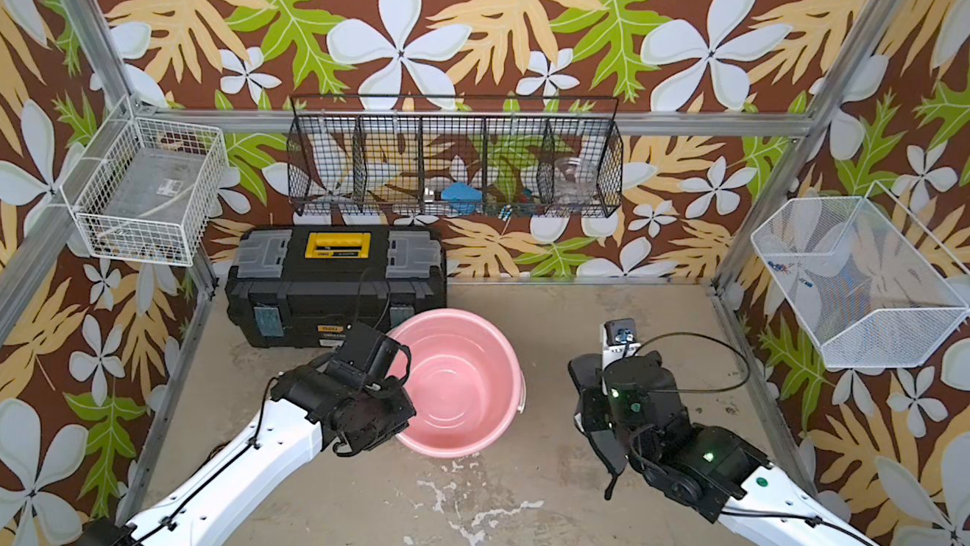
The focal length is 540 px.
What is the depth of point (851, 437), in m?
0.88
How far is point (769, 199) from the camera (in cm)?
106.7
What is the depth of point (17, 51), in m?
0.70
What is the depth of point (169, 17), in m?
0.83
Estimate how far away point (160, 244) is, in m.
0.80
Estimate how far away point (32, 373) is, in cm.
72.2
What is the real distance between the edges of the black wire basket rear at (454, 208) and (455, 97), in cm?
19.2
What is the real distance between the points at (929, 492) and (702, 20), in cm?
75.4
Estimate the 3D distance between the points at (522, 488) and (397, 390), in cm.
33.6
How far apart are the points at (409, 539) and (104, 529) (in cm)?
52.6
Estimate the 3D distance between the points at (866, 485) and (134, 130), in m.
1.32
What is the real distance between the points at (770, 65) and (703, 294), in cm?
49.3
